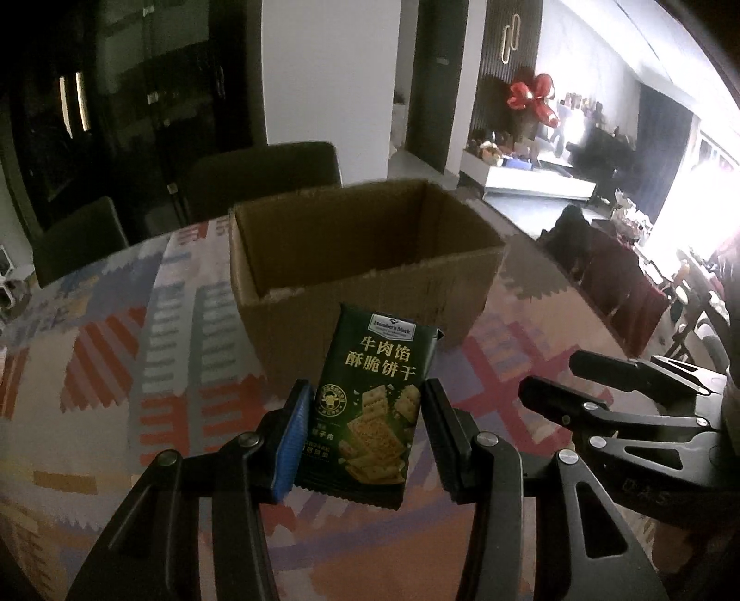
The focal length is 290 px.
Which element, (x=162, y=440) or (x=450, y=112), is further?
(x=450, y=112)

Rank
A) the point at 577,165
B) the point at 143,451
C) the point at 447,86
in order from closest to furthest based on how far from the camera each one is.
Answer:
the point at 143,451
the point at 447,86
the point at 577,165

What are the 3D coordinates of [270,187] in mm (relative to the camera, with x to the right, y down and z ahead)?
(-219, -289, 578)

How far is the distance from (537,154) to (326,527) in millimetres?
2974

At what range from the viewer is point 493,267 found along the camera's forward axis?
9.32 inches

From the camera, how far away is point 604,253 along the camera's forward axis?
0.477 meters

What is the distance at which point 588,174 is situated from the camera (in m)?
2.390

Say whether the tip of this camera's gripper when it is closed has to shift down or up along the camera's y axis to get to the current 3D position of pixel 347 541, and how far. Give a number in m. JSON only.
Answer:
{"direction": "down", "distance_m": 0.166}

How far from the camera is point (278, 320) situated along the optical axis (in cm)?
18.7

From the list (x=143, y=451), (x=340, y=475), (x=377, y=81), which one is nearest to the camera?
(x=340, y=475)

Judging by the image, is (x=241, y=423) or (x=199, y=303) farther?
(x=199, y=303)

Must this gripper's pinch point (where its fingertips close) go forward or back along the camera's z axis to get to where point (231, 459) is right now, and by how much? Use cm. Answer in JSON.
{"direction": "back", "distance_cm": 6.4}

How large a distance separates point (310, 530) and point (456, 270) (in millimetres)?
260

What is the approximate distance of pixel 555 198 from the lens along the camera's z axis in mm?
2547

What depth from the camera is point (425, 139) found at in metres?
2.758

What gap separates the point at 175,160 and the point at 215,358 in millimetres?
1282

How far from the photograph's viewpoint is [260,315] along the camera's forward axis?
0.178 m

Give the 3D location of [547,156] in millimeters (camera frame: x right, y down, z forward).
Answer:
(1979, -1738, 2292)

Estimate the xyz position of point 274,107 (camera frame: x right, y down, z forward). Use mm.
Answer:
(-393, -885, 928)

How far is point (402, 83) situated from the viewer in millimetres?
2612

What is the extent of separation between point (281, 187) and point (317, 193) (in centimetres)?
37.8

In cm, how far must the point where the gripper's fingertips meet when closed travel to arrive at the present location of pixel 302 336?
9.5

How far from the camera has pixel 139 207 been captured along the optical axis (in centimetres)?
106.6

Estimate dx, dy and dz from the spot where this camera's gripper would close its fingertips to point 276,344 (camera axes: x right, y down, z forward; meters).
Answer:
(-0.068, -0.012, 0.075)

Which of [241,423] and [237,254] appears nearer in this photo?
[237,254]

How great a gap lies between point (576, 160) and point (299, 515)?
13.482 ft

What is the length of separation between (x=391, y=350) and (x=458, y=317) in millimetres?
180
